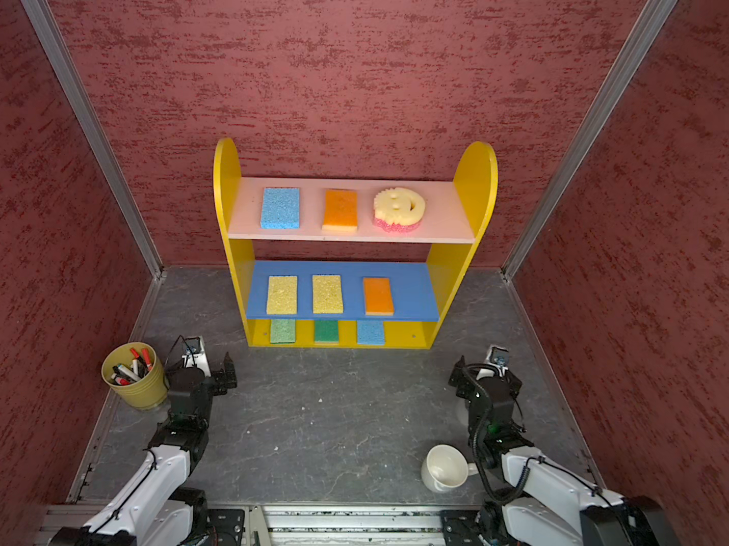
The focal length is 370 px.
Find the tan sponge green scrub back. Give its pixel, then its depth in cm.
(327, 331), 104.4 cm
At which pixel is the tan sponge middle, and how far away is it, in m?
(378, 293), 0.970 m
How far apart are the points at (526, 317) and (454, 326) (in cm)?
27.3
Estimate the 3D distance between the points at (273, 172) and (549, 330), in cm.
91.0
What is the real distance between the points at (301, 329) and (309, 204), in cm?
39.1
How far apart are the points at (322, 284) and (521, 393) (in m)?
0.53
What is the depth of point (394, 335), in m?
1.05
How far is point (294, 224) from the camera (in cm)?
72.7
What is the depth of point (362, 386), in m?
0.96
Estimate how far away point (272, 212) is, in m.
0.75
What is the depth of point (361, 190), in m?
0.83
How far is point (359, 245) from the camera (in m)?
1.21
